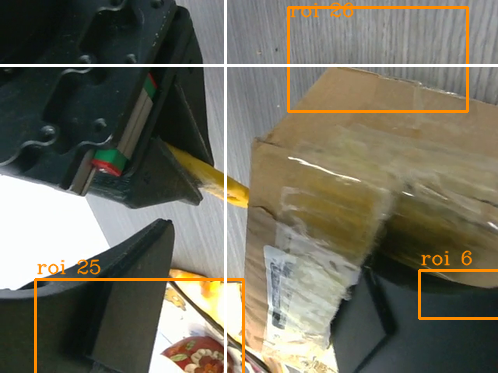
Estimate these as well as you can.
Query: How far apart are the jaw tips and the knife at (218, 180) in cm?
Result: Approximately 2.5 cm.
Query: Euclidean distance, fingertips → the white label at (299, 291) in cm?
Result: About 5.2 cm from the white label at (299, 291).
